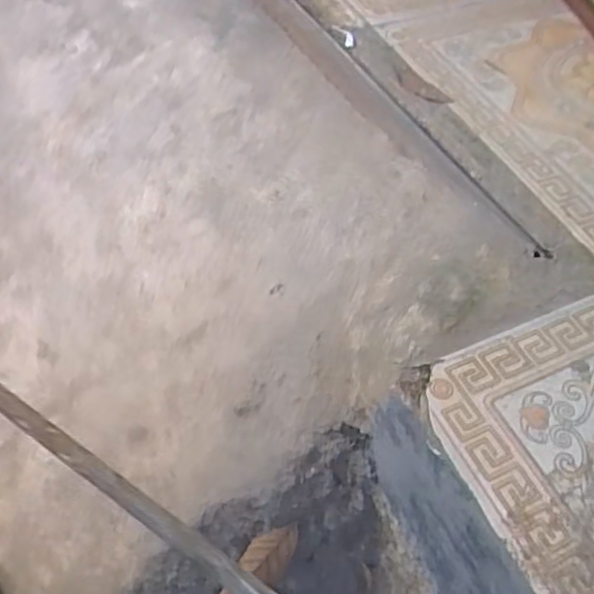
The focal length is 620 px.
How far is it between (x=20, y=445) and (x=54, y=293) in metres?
0.156

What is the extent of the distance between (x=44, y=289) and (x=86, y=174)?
0.159 m

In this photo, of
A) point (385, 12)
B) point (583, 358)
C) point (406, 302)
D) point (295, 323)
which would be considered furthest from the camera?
point (385, 12)

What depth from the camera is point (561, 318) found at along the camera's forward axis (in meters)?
0.452

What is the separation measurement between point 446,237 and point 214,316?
0.719ft

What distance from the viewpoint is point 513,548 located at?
13.78 inches

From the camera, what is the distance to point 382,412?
1.472 feet

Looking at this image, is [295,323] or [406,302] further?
[295,323]

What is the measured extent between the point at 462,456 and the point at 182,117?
50.9cm

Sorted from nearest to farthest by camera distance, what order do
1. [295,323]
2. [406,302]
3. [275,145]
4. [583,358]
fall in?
1. [583,358]
2. [406,302]
3. [295,323]
4. [275,145]

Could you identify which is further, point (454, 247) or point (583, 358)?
point (454, 247)

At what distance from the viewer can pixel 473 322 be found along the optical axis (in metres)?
0.451

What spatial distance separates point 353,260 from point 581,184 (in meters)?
0.212

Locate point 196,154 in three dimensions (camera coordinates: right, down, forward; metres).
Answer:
(-0.111, -0.157, 0.684)

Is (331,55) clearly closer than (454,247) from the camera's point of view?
No

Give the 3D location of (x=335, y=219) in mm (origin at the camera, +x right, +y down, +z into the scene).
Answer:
(35, -71, 569)

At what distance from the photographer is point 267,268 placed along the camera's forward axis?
0.582 metres

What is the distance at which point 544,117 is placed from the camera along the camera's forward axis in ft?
2.005

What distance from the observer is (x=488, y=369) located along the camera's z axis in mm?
424

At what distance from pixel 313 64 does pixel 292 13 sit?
0.089m

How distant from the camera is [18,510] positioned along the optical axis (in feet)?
1.837

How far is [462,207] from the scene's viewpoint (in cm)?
53.3

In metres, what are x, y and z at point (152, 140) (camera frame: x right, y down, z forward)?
(-0.165, -0.179, 0.709)
